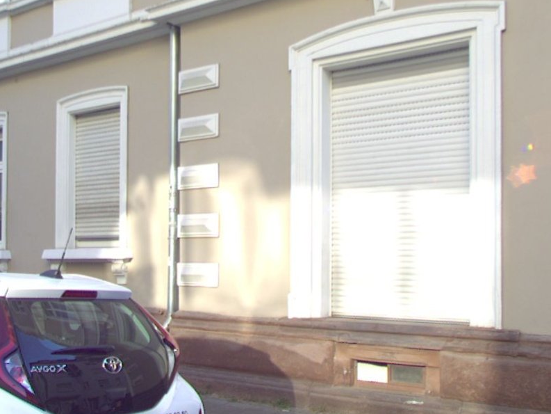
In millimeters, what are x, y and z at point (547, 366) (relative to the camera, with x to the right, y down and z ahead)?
(2080, 1207, 5683)

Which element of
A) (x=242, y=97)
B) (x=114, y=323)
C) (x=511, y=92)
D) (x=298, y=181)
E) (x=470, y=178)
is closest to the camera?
(x=114, y=323)

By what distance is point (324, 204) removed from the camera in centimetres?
699

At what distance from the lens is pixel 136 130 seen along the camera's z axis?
8456 millimetres

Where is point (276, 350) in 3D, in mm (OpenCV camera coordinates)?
(4, 1379, 6881)

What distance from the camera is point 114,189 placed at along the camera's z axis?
8.79 meters

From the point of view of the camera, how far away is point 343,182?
707 cm

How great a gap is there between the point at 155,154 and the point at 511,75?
13.2 feet

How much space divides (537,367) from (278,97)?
3.40 m

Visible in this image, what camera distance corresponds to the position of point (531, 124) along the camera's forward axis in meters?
5.95

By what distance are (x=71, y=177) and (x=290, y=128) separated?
354 cm

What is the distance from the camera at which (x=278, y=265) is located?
709 cm

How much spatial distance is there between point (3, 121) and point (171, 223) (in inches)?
141

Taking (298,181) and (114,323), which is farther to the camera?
(298,181)

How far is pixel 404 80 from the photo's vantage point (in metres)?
6.84

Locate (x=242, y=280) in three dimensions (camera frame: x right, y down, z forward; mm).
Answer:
(-362, 756, 7277)

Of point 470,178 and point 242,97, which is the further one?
point 242,97

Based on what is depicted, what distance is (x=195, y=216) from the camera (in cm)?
762

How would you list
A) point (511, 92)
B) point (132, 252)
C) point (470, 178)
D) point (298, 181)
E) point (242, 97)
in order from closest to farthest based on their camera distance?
point (511, 92), point (470, 178), point (298, 181), point (242, 97), point (132, 252)

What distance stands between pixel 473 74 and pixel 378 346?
249 centimetres

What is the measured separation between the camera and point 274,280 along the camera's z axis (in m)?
7.10

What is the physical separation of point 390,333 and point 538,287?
49.6 inches

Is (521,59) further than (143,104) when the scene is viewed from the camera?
No
